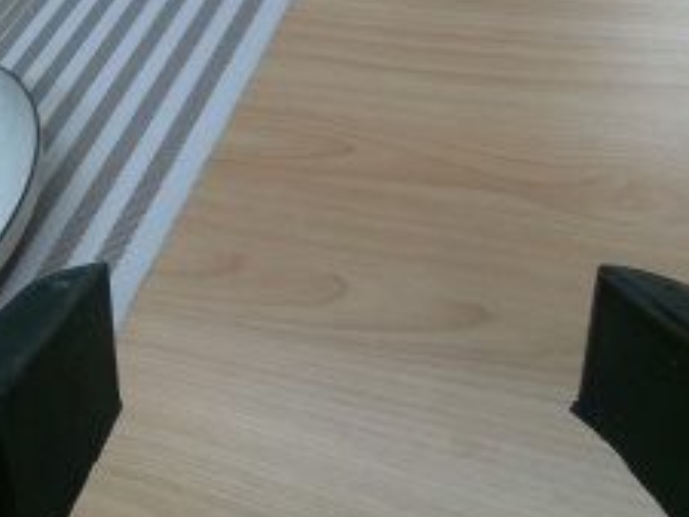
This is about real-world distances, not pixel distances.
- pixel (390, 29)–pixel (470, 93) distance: 5.7 centimeters.
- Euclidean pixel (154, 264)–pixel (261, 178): 5.5 centimeters.
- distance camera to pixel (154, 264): 25.5 centimeters.
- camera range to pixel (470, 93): 27.9 centimeters.
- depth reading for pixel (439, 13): 31.0 centimeters.
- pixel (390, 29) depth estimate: 31.0 centimeters.
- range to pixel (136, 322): 24.2 centimeters.
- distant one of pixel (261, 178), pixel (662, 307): Pixel (261, 178).
